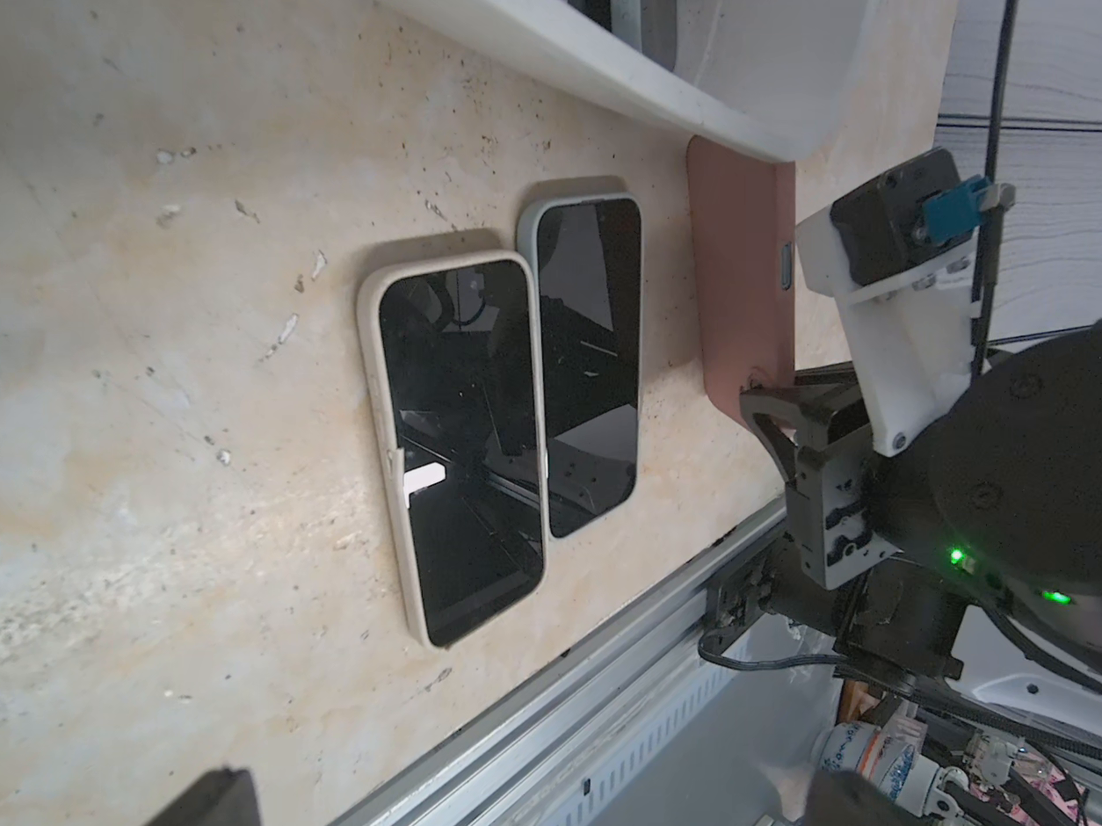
Q1. The white-edged phone at pixel (449, 314) — real length?
Options: 146 mm | 79 mm
A1. 146 mm

Q2. From this vantage point, how far off is the white-edged phone at pixel (449, 314)?
Options: 215 mm | 638 mm | 309 mm | 444 mm
A2. 215 mm

